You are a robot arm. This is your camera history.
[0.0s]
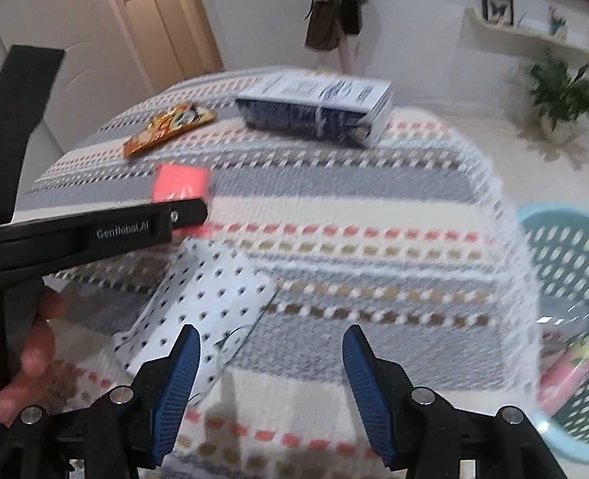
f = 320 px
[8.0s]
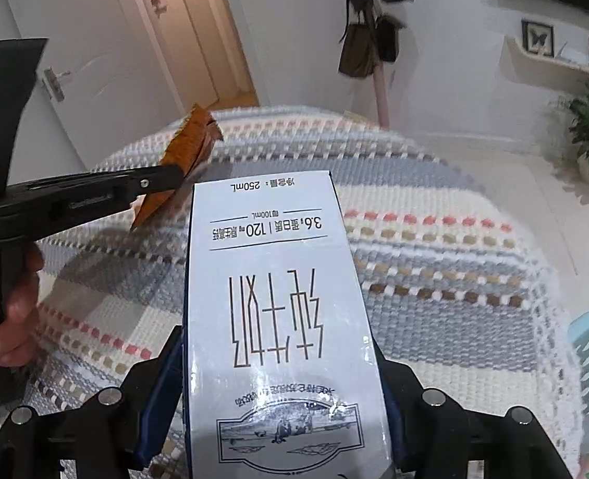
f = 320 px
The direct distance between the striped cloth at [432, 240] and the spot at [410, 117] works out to one hundred sixty-three centimetres.
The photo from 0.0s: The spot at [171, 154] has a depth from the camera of thirty centimetres.
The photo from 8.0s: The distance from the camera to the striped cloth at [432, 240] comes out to eighteen centimetres.
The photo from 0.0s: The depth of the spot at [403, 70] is one hundred fifty-three centimetres.
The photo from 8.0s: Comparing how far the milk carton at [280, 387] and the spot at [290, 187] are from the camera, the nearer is the milk carton at [280, 387].
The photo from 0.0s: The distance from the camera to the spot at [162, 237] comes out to fourteen centimetres.
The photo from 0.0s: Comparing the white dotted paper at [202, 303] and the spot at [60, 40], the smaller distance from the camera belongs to the white dotted paper at [202, 303].
